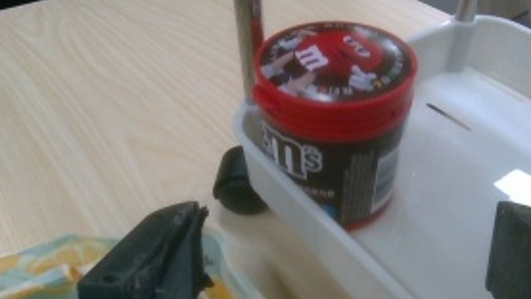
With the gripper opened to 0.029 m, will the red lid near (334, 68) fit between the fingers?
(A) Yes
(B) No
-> (B)
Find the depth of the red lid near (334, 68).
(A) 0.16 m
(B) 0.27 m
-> (A)
